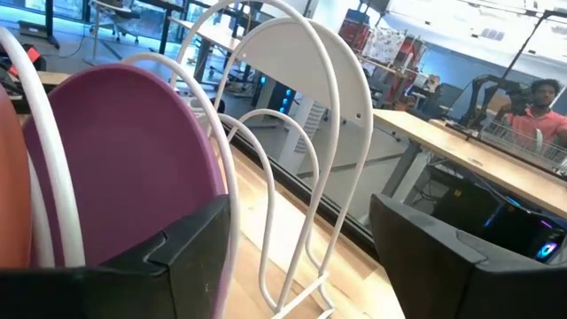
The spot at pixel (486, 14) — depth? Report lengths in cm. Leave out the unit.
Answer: 415.7
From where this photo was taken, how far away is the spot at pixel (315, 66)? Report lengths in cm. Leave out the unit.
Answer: 24.4
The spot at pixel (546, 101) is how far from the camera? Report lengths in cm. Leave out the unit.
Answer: 210.2
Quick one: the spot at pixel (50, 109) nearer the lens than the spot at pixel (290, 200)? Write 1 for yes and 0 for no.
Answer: 1
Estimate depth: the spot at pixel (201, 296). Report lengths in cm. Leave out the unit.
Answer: 7.6
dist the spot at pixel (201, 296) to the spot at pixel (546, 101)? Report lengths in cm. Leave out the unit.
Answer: 285.8
